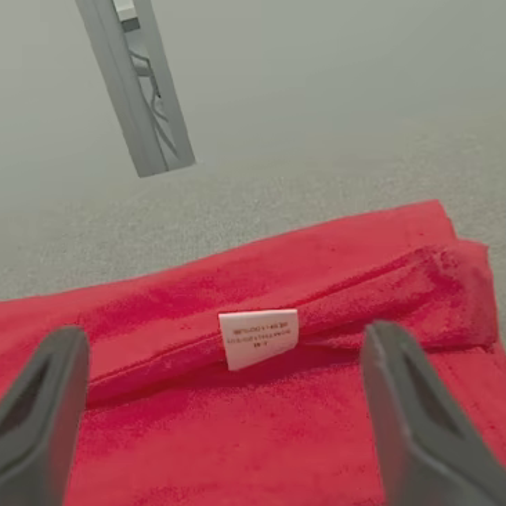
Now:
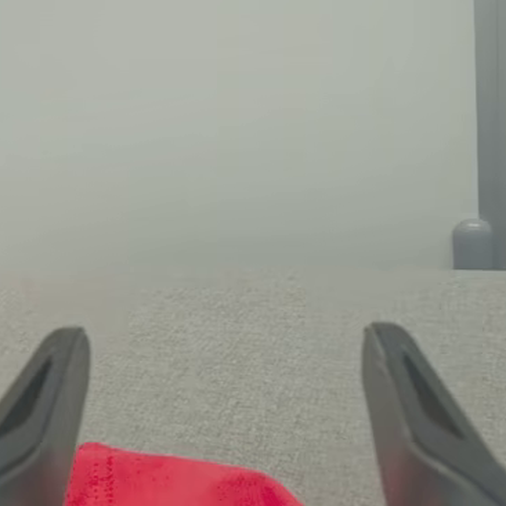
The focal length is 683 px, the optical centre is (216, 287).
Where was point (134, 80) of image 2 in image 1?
out of view
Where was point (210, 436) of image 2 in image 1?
out of view
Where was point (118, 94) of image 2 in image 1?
out of view
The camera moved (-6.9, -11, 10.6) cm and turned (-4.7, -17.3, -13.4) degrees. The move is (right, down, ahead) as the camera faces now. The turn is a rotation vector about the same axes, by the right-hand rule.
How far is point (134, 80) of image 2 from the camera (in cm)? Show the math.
Match in image 1: out of view, so can't triangulate
Depth by eye ~ 73.4 cm
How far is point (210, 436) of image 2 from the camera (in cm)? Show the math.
Match in image 1: out of view, so can't triangulate
Depth by eye ~ 30.3 cm
